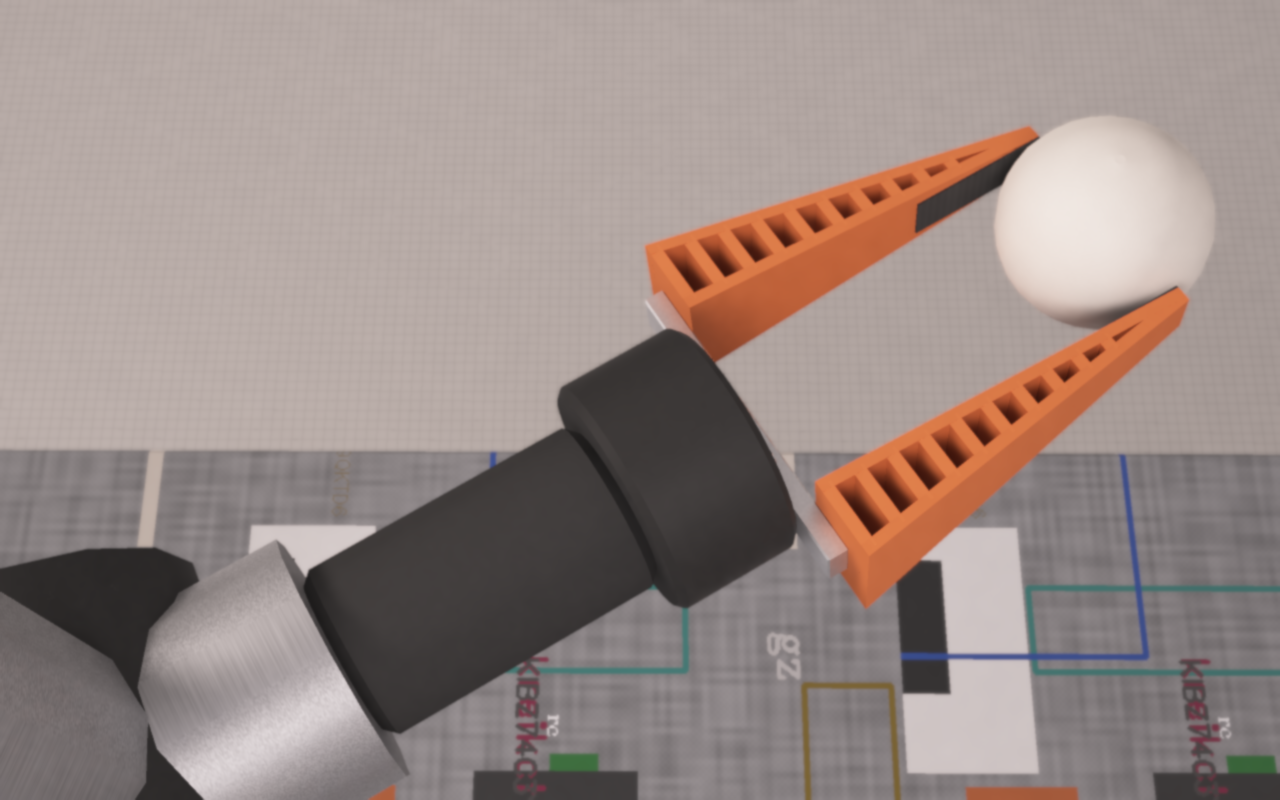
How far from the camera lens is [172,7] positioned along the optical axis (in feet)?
5.00

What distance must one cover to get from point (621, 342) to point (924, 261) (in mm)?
275

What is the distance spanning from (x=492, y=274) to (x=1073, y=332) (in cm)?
50.2

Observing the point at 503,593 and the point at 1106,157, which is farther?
the point at 1106,157

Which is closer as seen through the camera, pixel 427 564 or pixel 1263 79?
pixel 427 564

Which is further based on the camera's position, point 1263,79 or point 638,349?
point 1263,79

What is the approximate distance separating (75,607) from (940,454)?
0.669 feet

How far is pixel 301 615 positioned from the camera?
37.0 cm

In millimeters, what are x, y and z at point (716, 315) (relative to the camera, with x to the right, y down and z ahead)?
(20, -22, 427)

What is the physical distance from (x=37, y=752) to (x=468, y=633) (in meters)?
0.10

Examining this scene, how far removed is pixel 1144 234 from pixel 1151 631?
304mm

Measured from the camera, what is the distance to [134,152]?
146.5cm

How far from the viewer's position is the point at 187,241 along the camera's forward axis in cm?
143.1

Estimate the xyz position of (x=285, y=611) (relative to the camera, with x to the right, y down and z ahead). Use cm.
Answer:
(-8.0, 4.8, 37.1)

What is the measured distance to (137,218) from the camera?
56.68 inches

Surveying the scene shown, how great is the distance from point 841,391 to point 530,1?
48.0 centimetres

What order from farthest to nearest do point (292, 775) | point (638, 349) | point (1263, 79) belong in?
point (1263, 79) → point (638, 349) → point (292, 775)

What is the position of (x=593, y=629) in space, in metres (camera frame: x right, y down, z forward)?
(-0.019, 0.094, 0.667)

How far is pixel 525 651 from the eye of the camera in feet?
1.29

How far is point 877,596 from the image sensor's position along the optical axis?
0.41m

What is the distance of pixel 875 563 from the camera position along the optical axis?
388mm

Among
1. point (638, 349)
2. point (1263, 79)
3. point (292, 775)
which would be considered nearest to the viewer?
point (292, 775)

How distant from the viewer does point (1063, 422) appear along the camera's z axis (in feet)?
1.36
